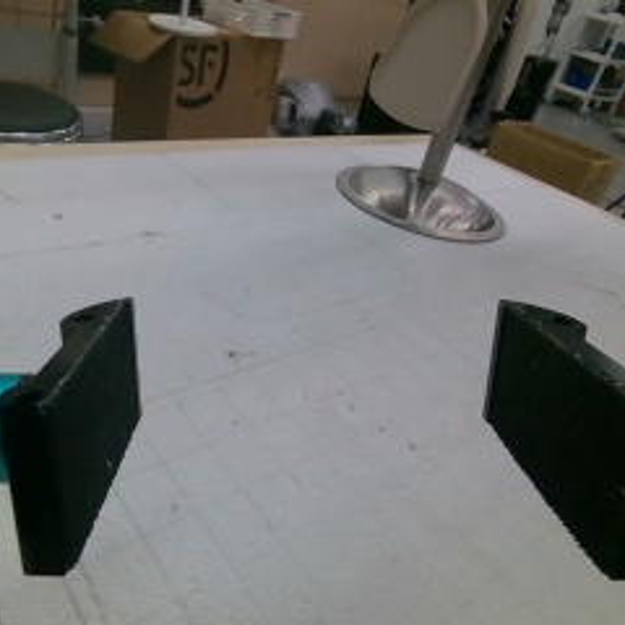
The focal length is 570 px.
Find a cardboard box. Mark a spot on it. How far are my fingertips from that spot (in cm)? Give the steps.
Where the fingertips would meet: at (308, 349), depth: about 11.4 cm
Cardboard box: at (550, 157), depth: about 200.8 cm
Ahead = object depth - fingertip depth = 200.8 - 11.4 = 189.4 cm
Right of the fingertips: about 102.7 cm
Down from the fingertips: about -56.1 cm
Straight-line distance = sqrt(ahead^2 + right^2 + down^2) = sqrt(189.4^2 + 102.7^2 + (-56.1)^2) = 222.6 cm
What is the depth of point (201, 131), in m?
1.887
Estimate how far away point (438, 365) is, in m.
0.291
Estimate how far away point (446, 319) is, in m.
0.333
